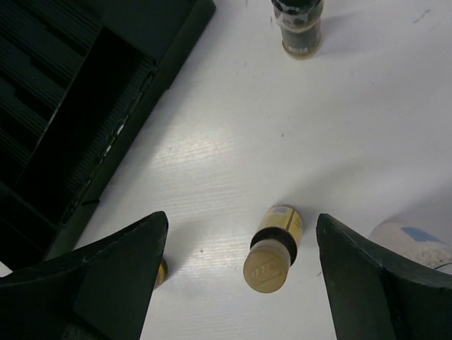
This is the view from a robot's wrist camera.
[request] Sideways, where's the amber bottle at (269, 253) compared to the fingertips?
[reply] 1.6cm to the right.
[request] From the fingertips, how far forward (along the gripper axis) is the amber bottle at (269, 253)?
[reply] 0.6cm.
